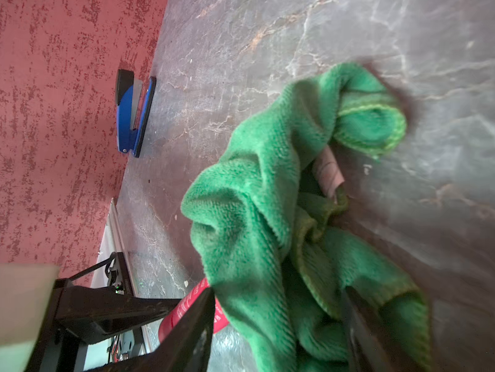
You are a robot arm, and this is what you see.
Query: Estimate the left/right move needed to align the gripper with the cloth @ <258, 210>.
Result: 0.4 inches to the left
Query: According to the camera on the gripper, do we move up or down to point at the cloth @ <258, 210>?
1) down
2) up
Result: 2
Query: How far does the hand need to go straight ahead to be even with the cloth @ <258, 210>?
Result: 0.5 inches
